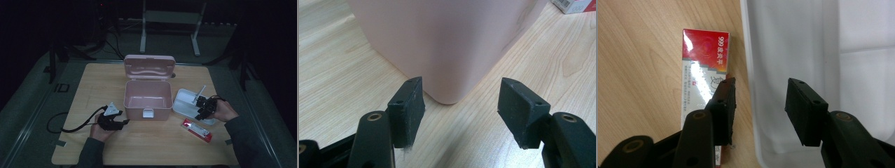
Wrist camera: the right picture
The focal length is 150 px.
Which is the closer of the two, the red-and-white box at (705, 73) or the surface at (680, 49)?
red-and-white box at (705, 73)
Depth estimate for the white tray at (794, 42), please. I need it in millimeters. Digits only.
152
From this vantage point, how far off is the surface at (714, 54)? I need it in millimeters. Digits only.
130
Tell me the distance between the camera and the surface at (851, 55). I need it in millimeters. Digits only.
155
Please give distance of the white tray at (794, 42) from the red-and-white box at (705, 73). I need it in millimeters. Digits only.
93
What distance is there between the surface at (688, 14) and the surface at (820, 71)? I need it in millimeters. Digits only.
144
